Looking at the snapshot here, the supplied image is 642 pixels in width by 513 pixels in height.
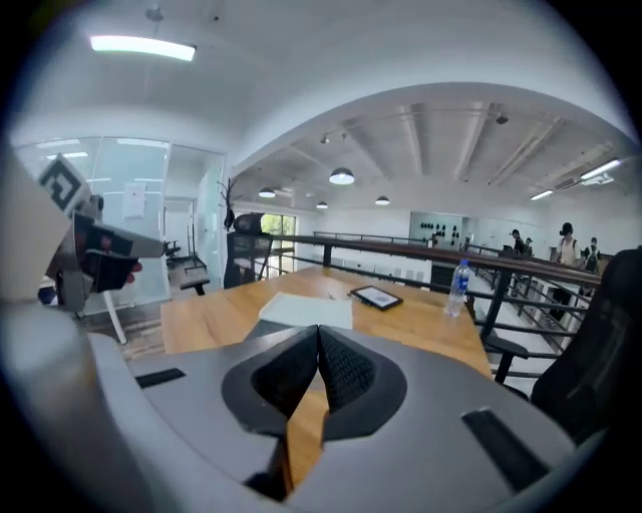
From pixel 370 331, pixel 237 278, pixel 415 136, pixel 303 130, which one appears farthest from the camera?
pixel 415 136

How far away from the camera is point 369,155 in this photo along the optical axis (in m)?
4.033

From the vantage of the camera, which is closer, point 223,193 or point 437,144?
point 223,193

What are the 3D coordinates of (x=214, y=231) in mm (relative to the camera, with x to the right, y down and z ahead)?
(-1966, -394, 2403)

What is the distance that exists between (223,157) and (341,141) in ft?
9.777

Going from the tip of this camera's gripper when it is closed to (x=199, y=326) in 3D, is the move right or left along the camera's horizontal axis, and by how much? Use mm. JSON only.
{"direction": "left", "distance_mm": 377}

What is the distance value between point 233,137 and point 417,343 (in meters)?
3.419

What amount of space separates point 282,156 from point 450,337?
5537mm

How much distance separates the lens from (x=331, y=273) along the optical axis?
1.037m

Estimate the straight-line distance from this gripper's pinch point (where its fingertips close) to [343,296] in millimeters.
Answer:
597

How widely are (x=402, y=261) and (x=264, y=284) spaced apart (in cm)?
602.7

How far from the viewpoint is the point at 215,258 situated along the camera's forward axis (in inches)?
96.08

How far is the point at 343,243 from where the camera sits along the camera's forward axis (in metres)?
1.173

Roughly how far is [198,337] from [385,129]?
4614mm

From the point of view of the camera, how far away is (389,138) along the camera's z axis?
3267 millimetres

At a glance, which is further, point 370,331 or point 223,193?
point 223,193

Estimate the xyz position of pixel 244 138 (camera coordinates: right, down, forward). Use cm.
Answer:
(-133.2, -196.8, 205.1)

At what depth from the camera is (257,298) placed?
23.77 inches

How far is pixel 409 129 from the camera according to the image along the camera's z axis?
2.729 meters

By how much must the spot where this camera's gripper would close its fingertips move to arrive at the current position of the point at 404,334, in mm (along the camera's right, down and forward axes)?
(267, 202, 303)

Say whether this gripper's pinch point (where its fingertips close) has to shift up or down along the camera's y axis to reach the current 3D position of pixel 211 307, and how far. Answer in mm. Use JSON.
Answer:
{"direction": "down", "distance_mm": 151}

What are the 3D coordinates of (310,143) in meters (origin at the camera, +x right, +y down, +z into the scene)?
(-0.324, -3.051, 3.652)

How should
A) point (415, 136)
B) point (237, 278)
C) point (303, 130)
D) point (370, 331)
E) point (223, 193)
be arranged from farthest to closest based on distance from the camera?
point (415, 136) → point (223, 193) → point (303, 130) → point (237, 278) → point (370, 331)

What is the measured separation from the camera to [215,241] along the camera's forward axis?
239.6cm

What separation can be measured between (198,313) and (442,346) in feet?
2.643

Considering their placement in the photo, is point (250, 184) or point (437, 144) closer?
point (437, 144)

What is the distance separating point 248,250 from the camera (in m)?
1.076
